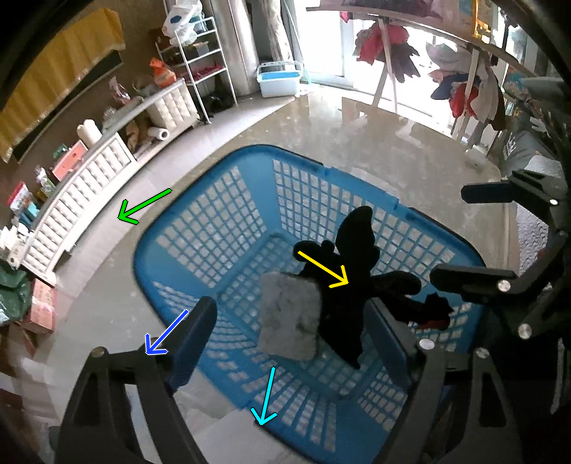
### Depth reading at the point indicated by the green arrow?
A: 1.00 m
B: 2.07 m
A: 1.00 m

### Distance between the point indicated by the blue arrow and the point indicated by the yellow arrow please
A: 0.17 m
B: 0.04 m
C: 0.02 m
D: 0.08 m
A: 0.17 m

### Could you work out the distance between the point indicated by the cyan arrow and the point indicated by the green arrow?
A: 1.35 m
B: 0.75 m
A: 1.35 m

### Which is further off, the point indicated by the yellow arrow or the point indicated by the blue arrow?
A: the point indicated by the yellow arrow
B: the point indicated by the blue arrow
A: the point indicated by the yellow arrow

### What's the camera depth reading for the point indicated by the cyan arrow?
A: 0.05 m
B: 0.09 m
B: 0.09 m

